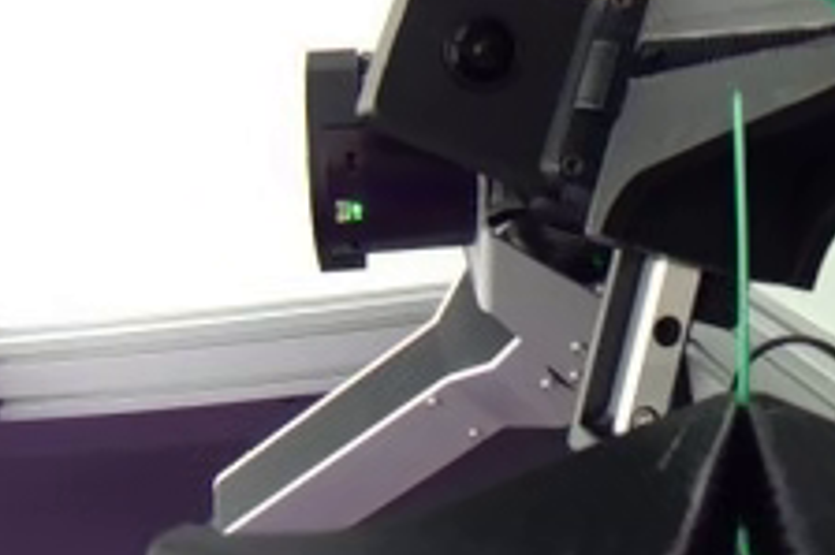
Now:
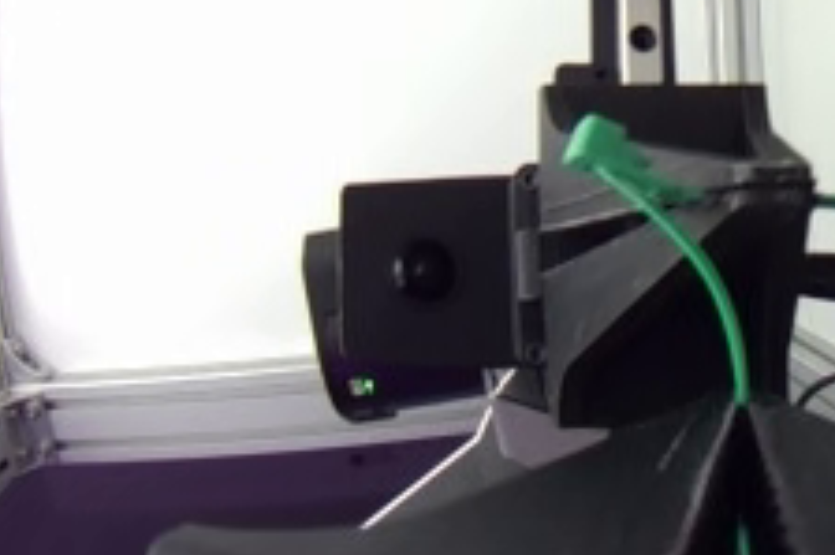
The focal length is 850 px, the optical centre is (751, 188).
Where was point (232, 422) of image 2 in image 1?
[169, 375]
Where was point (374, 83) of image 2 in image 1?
[312, 27]
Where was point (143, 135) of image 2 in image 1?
[78, 82]
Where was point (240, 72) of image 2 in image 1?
[176, 16]
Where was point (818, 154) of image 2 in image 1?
hidden
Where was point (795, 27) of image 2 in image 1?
out of view
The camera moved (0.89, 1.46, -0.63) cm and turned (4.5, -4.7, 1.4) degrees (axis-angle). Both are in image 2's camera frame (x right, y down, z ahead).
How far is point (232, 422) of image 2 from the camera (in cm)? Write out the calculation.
In image 1: (169, 375)
Lens distortion: too large to triangulate
Estimated depth ~ 63.9 cm
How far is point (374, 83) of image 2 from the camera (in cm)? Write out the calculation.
In image 1: (312, 27)
Lens distortion: too large to triangulate
Estimated depth ~ 69.8 cm
